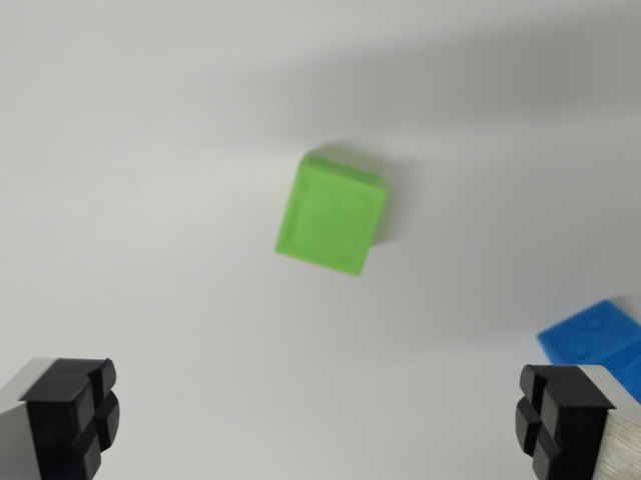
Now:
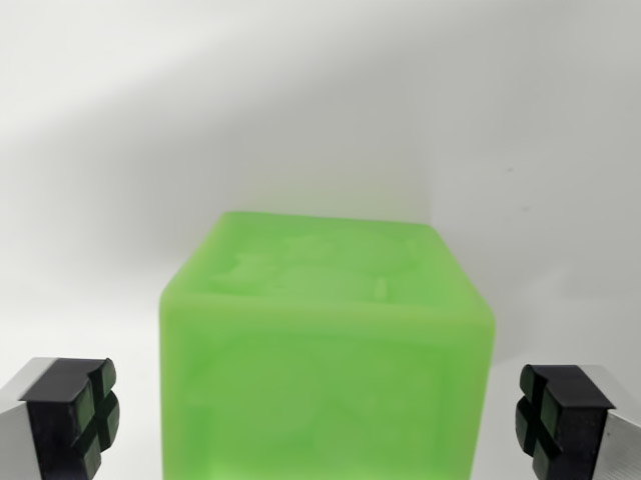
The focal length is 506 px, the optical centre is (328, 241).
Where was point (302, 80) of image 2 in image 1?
[346, 112]
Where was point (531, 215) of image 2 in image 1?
[417, 181]
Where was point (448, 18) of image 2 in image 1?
[400, 103]
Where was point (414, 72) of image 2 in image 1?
[385, 118]
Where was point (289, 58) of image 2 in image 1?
[343, 103]
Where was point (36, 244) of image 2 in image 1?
[229, 148]
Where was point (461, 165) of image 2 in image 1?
[395, 156]
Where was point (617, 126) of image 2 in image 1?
[452, 155]
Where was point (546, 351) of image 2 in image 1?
[413, 237]
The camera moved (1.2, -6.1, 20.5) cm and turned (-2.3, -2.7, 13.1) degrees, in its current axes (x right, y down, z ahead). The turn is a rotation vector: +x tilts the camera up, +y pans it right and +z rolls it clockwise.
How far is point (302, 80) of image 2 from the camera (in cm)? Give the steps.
Match in image 1: (346, 112)
Lens distortion: small
With the camera's turn undone = (346, 112) rotated by (2.3, 2.7, -13.1) degrees = (338, 87)
Disparity in x = 338 - 302 = 36 px
Pixels from centre = 338 - 328 = 10 px
Depth = (focal length * move right - pixels from centre * move ahead) / disparity = (506 * 1.2 - 10 * 20.5) / 36 = (607.2 - 205) / 36 = 402.2 / 36 = 11.2 cm
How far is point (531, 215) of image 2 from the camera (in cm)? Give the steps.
Match in image 1: (417, 181)
Lens distortion: small
With the camera's turn undone = (417, 181) rotated by (2.3, 2.7, -13.1) degrees = (424, 138)
Disparity in x = 424 - 531 = -107 px
Pixels from centre = 424 - 328 = 96 px
Depth = (focal length * move right - pixels from centre * move ahead) / disparity = (506 * 1.2 - 96 * 20.5) / (-107) = (607.2 - 1968) / (-107) = -1360.8 / (-107) = 12.7 cm
